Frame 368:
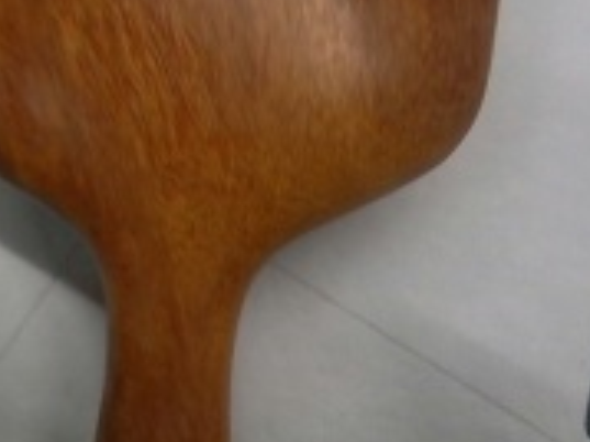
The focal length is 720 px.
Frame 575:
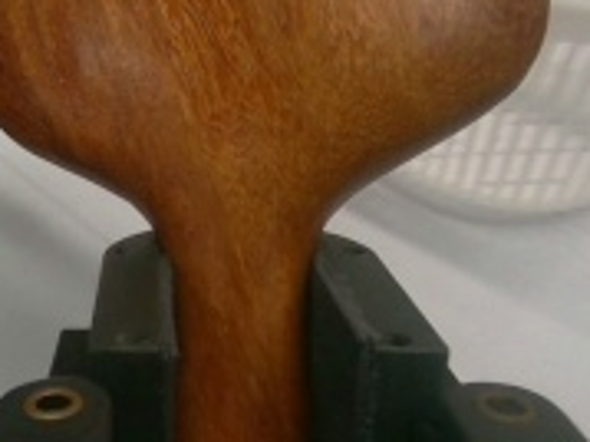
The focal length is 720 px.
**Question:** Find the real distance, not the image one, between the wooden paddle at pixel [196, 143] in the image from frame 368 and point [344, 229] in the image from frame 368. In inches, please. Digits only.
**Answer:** 1.8

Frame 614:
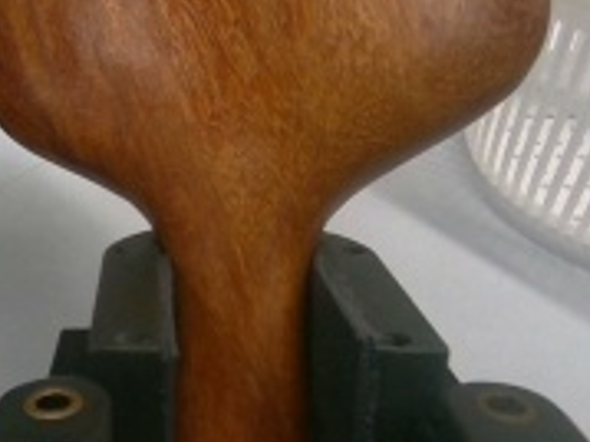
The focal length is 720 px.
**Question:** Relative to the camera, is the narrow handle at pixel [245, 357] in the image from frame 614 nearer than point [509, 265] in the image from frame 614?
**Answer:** yes

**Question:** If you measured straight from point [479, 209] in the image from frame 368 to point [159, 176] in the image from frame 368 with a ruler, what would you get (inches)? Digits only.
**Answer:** 2.6

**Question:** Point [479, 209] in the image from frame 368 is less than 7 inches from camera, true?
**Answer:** yes

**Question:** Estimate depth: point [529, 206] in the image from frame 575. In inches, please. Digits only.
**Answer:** 11.1

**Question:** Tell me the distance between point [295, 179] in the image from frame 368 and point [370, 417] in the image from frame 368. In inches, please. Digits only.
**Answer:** 2.0

